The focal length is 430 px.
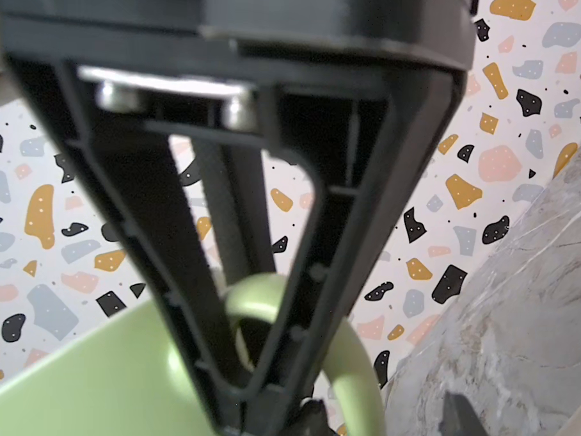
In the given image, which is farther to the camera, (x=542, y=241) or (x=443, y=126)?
(x=542, y=241)

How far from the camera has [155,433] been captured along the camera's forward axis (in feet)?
0.334

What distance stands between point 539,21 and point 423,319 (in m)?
0.430

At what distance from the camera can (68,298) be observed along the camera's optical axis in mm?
652

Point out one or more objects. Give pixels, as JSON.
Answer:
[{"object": "green handle", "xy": [365, 411]}]

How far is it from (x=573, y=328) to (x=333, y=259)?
1.227 feet

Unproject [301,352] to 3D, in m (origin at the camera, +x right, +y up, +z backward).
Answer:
(0.003, -0.023, -0.085)

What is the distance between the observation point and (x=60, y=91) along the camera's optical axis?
0.079m

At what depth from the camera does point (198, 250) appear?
9.4 cm

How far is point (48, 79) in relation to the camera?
0.079 meters

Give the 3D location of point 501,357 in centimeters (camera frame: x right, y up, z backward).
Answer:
(21.4, -13.2, -41.2)

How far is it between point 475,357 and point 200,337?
0.436m

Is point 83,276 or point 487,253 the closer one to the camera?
point 487,253

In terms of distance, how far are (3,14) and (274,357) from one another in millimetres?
69

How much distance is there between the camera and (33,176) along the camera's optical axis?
2.063ft

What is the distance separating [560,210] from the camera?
461mm

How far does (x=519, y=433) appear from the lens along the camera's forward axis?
0.337 metres
